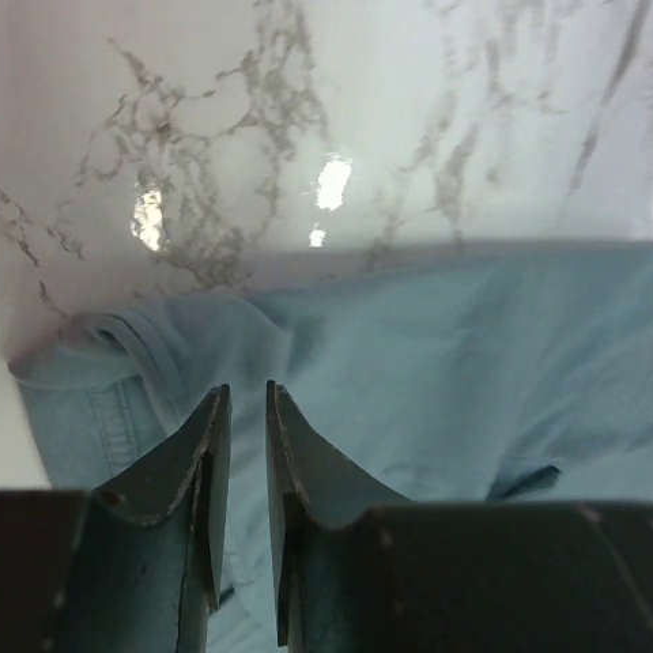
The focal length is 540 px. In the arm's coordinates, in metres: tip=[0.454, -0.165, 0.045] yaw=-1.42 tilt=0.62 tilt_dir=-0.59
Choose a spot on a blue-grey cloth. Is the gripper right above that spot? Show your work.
Blue-grey cloth: pixel (480, 380)
Where the gripper would land: (218, 365)
Error right in the picture ~ 0.127 m
Error up in the picture ~ -0.042 m
Picture right, in the arm's axes = (cos(yaw), sin(yaw)) = (cos(-1.42), sin(-1.42)) = (0.150, -0.989)
Picture up, in the arm's axes = (-sin(yaw), cos(yaw)) = (0.989, 0.150)
Move = error right * picture right + error up * picture up = 0.127 * (0.150, -0.989) + (-0.042) * (0.989, 0.150) = (-0.022, -0.132) m
Target = tip + move = (0.454, -0.165) + (-0.022, -0.132) = (0.432, -0.297) m
Distance to move = sqrt((-0.022)**2 + (-0.132)**2) = 0.134 m
Lined up (within 0.02 m)? 0.134 >= 0.02, so no
